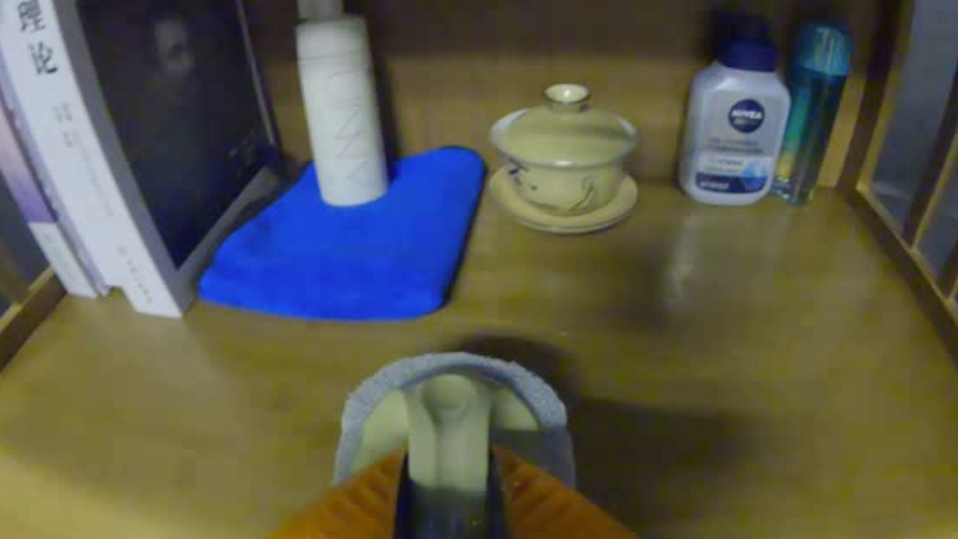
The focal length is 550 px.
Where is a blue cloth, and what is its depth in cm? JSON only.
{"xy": [316, 261], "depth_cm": 27.5}
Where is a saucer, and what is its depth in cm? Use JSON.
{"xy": [606, 215], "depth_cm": 30.2}
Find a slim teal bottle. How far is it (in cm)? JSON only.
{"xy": [821, 38], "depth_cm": 24.8}
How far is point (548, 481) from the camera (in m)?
0.121
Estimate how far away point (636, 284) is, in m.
0.275
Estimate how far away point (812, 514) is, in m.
0.149
